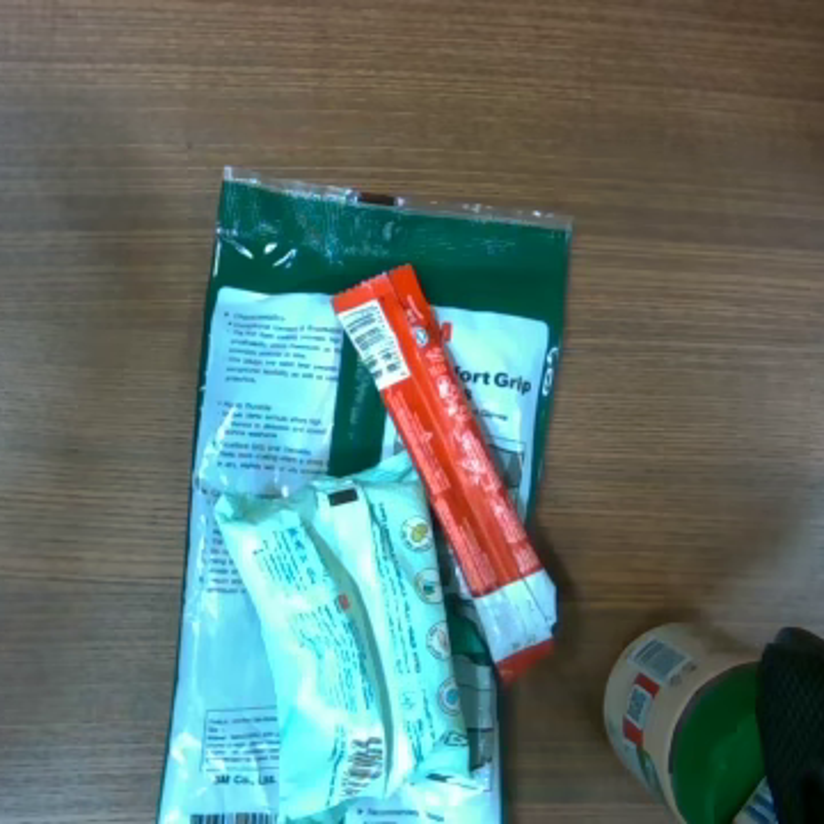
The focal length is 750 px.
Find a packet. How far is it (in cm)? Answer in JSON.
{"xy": [328, 545], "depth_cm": 25.7}
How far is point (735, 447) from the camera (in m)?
0.309
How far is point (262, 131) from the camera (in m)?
0.300
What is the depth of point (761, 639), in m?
0.306
